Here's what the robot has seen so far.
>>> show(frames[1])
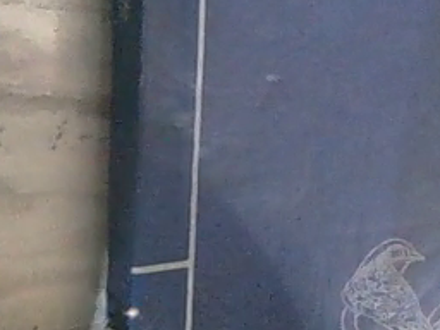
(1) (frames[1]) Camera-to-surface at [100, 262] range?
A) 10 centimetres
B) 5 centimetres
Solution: A) 10 centimetres
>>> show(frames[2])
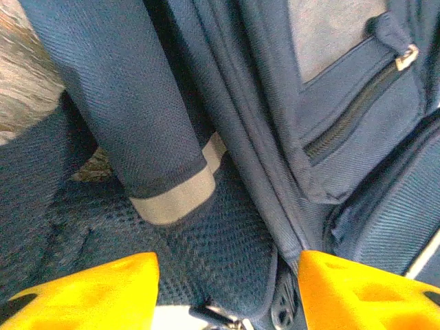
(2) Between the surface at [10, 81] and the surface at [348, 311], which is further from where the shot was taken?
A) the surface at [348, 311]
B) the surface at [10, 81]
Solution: B) the surface at [10, 81]
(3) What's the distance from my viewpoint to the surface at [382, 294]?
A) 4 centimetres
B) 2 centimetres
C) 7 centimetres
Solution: C) 7 centimetres
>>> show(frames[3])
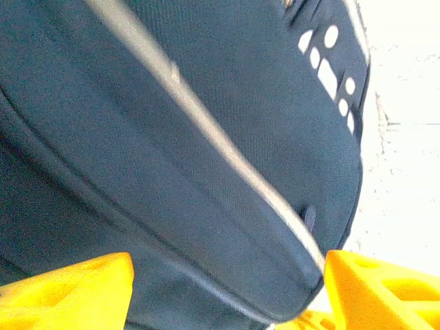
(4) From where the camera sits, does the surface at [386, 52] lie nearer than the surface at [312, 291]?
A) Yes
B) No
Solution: B) No
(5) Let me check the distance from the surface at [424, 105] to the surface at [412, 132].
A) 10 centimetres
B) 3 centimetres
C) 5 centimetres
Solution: A) 10 centimetres
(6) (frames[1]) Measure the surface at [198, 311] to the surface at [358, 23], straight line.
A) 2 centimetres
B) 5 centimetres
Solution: B) 5 centimetres
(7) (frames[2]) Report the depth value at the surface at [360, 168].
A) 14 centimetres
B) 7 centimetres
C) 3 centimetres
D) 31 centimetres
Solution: A) 14 centimetres
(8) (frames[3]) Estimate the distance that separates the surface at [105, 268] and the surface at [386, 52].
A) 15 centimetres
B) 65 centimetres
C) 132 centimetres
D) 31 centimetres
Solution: B) 65 centimetres
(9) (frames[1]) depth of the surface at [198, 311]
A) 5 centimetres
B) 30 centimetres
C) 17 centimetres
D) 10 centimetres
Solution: D) 10 centimetres
